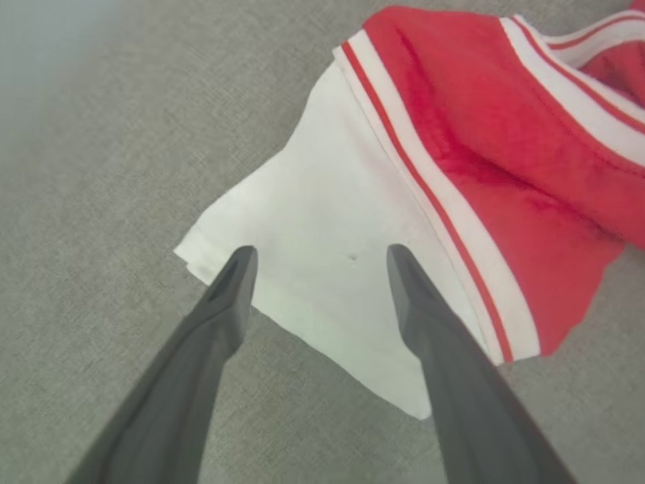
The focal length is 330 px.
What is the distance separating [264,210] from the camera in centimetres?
15.9

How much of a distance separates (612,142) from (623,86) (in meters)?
0.028

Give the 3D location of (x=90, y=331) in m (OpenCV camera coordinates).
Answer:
(-0.118, 0.045, 0.169)

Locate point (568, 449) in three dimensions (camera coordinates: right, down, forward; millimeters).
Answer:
(114, 97, 144)

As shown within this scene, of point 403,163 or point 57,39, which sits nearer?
point 403,163

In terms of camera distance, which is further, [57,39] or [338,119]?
[57,39]

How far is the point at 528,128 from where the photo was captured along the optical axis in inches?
4.75

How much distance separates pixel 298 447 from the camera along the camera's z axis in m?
0.152

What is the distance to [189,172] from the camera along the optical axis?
0.173 m

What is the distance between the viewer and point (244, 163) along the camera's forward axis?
0.170 metres

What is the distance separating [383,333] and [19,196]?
22.0 centimetres

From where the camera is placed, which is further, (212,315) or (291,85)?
(291,85)

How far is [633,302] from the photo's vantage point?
0.146 metres

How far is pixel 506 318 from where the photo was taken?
13.1 cm

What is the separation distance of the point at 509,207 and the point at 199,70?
17.7cm

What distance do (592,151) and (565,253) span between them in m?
0.042

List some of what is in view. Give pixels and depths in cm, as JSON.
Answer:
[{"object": "white sleeve", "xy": [323, 201], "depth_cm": 15.4}]

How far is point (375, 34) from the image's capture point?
0.458 feet
